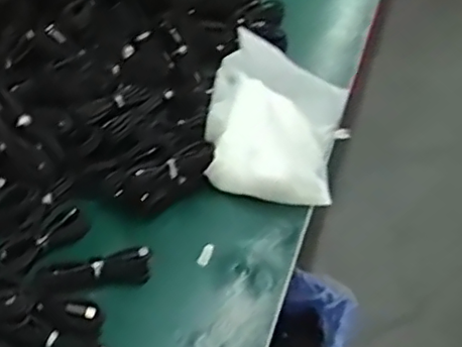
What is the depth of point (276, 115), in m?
0.71
